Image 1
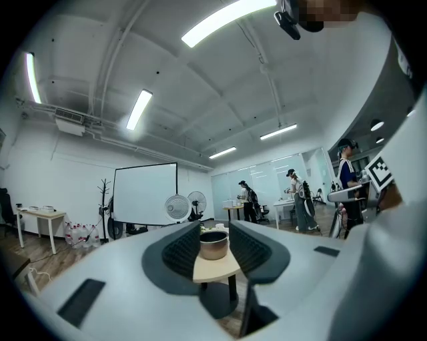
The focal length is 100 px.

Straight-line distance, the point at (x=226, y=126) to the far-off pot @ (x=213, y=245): 3.9 m.
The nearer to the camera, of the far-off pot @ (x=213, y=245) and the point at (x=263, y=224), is the far-off pot @ (x=213, y=245).
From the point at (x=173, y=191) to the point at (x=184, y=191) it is 3.0 m.
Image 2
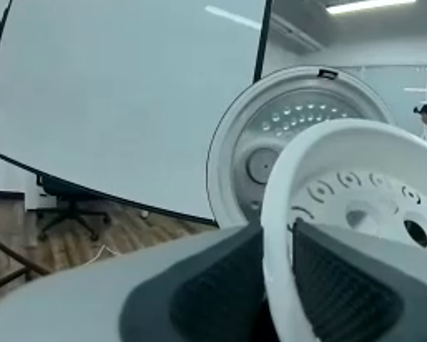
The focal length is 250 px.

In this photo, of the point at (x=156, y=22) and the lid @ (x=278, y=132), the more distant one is the point at (x=156, y=22).
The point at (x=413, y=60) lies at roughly 2.7 m from the camera.
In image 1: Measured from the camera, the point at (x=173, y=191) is 1.3 m away.
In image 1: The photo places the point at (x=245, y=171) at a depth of 4.4 m.
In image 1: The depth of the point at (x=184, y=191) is 4.2 m.
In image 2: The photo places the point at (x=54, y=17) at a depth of 0.8 m.
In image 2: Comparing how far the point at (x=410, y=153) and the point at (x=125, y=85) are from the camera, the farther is the point at (x=125, y=85).
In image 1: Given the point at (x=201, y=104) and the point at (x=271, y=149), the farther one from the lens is the point at (x=271, y=149).
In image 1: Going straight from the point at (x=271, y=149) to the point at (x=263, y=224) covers 2.9 m.
